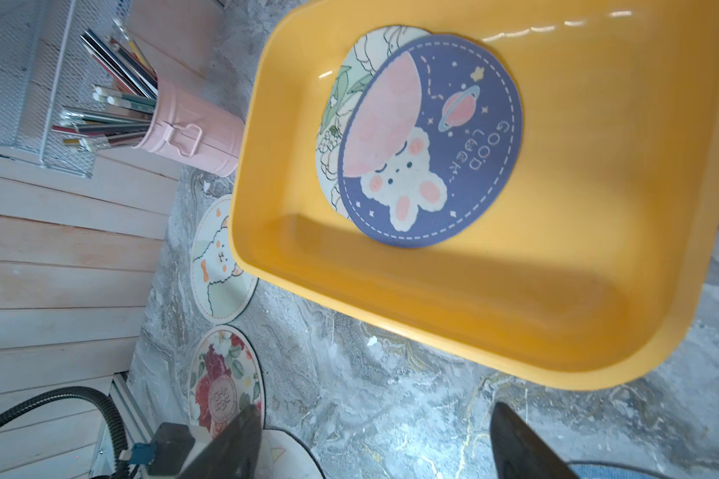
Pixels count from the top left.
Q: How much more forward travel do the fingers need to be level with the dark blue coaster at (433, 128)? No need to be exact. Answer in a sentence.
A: Along where the gripper points, the separation between its tips and the dark blue coaster at (433, 128) is 8 inches.
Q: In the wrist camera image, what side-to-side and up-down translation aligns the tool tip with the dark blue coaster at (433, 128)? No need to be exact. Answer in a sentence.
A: In the wrist camera view, aligning the jaws with the dark blue coaster at (433, 128) takes a move of 2 inches right and 3 inches up.
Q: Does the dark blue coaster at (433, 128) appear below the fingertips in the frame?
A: No.
